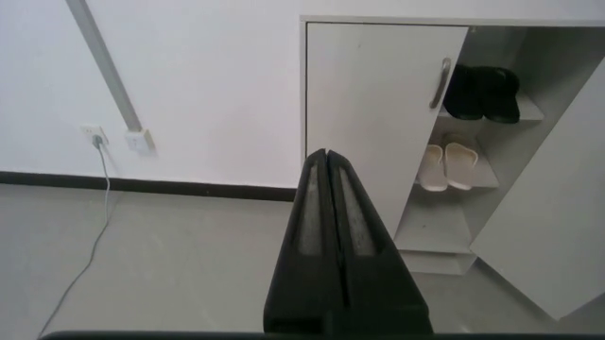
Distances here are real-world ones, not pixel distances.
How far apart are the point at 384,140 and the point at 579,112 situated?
33.9 cm

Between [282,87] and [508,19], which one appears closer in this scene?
[508,19]

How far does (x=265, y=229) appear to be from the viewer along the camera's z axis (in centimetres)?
111.8

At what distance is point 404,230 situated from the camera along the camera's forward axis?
945 millimetres

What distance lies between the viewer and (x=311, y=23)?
0.471 metres

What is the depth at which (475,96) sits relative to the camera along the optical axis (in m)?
0.664

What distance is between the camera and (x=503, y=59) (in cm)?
76.5

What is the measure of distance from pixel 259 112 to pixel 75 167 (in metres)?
0.795

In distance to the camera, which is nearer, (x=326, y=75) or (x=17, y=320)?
(x=326, y=75)

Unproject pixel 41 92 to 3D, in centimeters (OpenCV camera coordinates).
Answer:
(-80.1, -25.4, 95.0)

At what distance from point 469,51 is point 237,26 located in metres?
0.574

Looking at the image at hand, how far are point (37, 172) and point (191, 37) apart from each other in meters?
0.940

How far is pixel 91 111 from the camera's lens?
98.6 centimetres

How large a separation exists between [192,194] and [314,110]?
798 millimetres

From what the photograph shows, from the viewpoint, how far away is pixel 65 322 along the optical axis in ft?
2.988

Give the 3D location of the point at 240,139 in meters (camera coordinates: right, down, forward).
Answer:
(-0.198, -0.115, 1.013)

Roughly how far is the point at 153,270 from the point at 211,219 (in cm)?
25.1

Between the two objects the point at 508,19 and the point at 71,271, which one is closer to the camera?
the point at 508,19

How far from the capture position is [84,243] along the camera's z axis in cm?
109.1

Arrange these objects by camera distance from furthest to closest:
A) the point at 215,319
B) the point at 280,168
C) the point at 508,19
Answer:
1. the point at 280,168
2. the point at 215,319
3. the point at 508,19

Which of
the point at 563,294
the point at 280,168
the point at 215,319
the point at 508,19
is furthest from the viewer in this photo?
the point at 280,168

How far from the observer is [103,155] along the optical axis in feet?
3.672

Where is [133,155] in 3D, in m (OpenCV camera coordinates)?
(-0.599, -0.069, 1.106)
